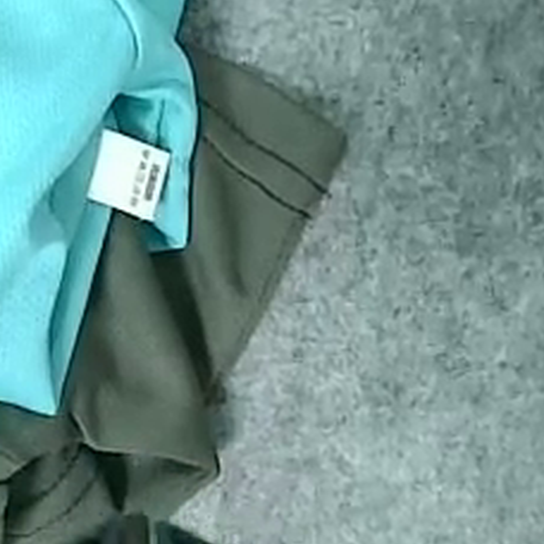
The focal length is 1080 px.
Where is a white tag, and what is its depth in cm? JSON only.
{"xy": [130, 177], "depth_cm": 19.3}
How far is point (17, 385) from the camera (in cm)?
18.7
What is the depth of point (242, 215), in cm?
20.8
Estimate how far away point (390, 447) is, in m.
0.223
